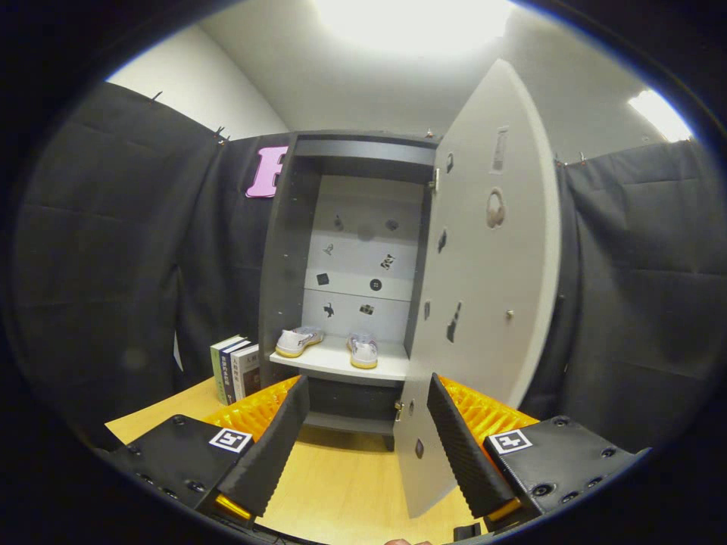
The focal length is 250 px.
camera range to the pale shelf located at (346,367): 0.524 m
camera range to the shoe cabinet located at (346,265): 0.795 m
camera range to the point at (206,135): 0.942 m
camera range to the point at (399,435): 0.452 m
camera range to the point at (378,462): 0.453 m
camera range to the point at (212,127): 1.078 m
